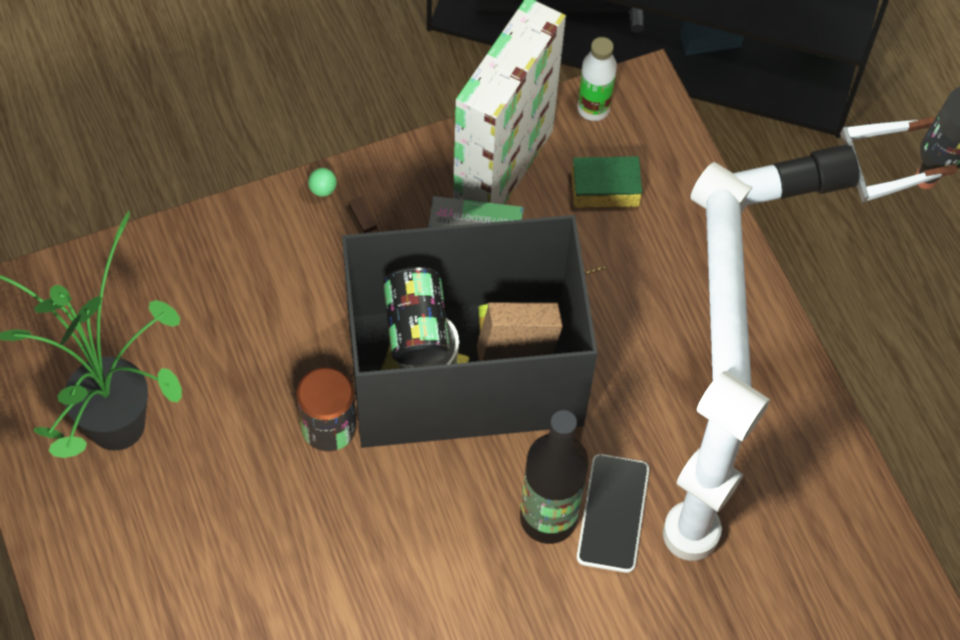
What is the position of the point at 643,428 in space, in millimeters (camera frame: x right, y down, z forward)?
(219, 145, 2555)

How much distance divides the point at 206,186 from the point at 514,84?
4.397ft

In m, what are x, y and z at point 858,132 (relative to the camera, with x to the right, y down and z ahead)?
(0.480, -0.238, 2.420)

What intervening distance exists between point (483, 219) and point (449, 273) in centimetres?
11.2

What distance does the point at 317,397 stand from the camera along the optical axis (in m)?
2.443

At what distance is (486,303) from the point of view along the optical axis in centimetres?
263.0

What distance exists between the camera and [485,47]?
384.5cm

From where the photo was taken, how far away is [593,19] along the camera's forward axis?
386.6 cm

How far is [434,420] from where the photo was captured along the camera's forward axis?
248.0 centimetres

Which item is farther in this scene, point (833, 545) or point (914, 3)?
point (914, 3)

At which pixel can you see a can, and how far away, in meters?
[416,316], 2.400 meters

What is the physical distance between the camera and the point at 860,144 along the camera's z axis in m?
3.762

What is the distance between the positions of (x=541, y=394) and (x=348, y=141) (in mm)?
1402

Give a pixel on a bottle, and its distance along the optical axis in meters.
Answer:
[554, 482], 2.304 meters

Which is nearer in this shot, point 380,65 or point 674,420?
point 674,420

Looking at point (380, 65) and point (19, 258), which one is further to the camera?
point (380, 65)

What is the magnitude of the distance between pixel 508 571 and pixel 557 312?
0.340 metres

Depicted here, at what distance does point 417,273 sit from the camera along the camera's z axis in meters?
2.420

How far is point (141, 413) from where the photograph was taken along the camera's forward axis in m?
2.447
